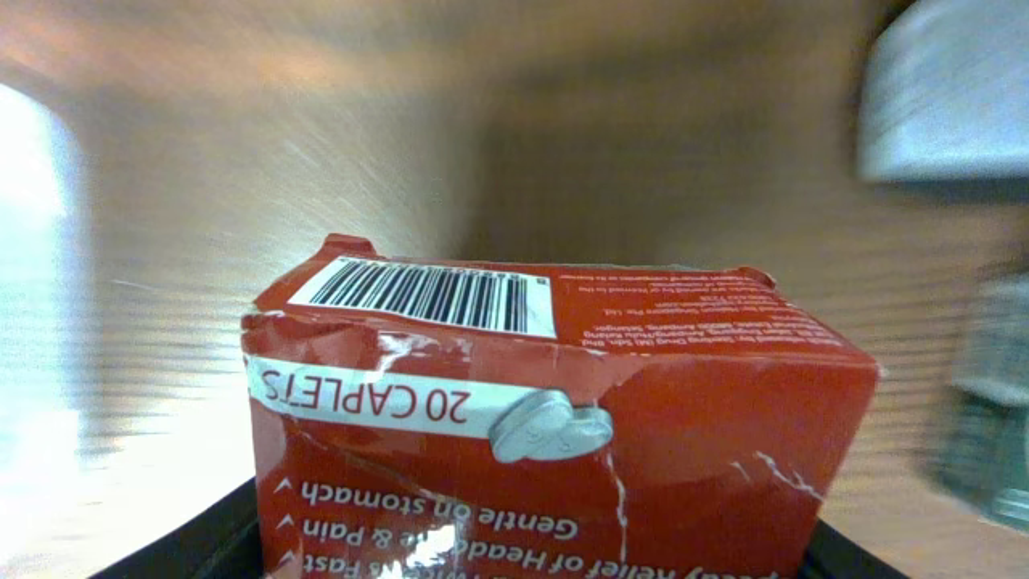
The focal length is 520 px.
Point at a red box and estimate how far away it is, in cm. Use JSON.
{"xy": [534, 420], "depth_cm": 5.4}
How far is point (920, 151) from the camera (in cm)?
10.9
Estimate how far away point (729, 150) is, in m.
0.14
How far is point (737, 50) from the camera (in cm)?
13.3
